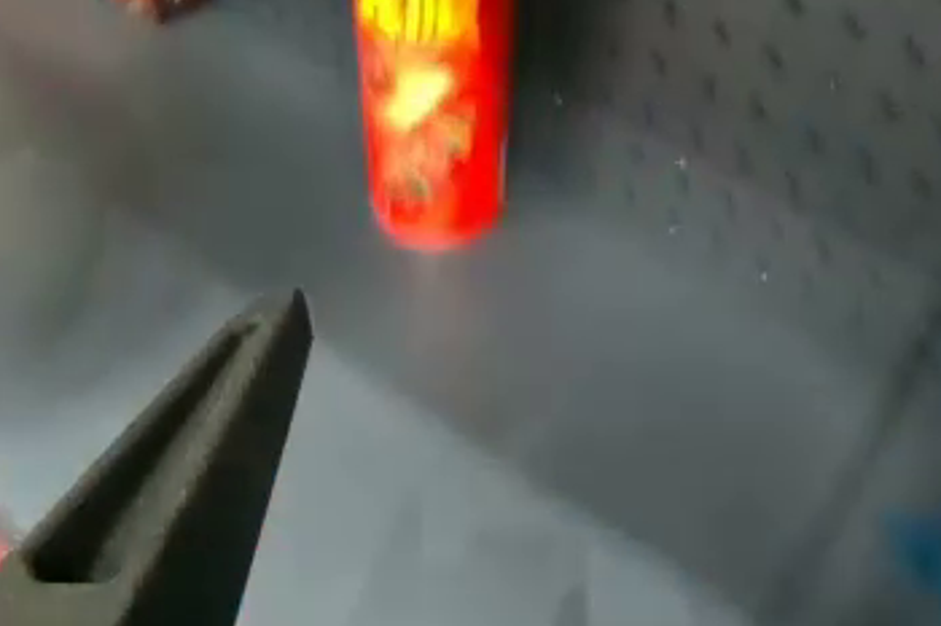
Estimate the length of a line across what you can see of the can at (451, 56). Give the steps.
Actual span ≈ 6.1 cm
Opposite edges: (358, 56), (509, 56)
Span in pixels = 509 − 358 = 151 px
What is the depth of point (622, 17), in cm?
39.2
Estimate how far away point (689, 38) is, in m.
0.380
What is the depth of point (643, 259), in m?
0.454
